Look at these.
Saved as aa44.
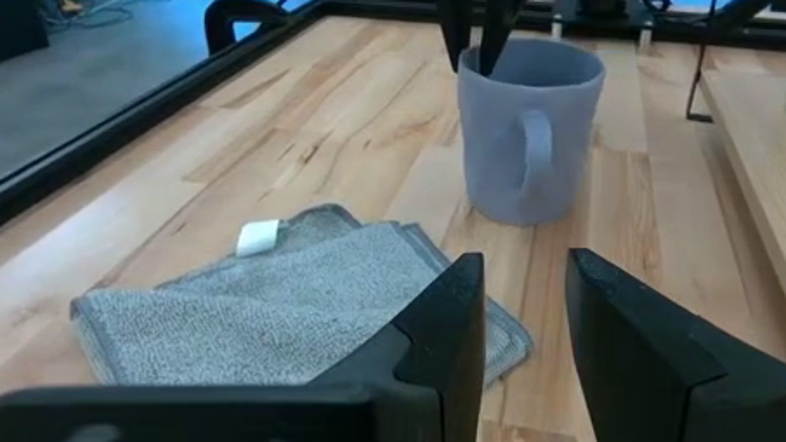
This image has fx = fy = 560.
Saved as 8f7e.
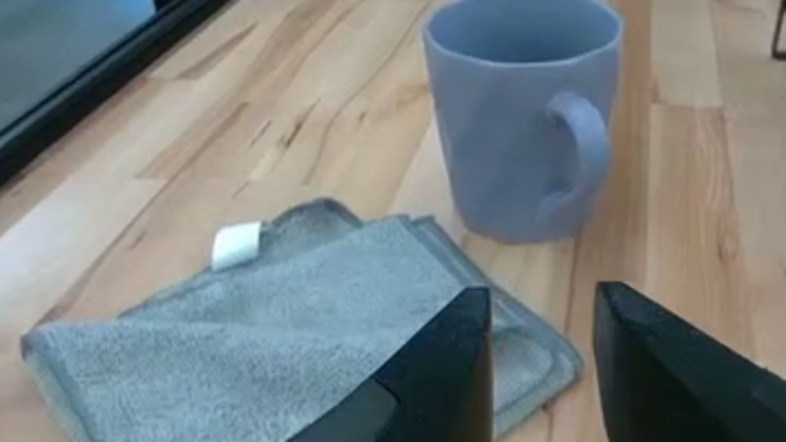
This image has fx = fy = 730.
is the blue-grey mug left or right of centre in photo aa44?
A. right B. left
A.
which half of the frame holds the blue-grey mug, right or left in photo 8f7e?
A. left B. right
B.
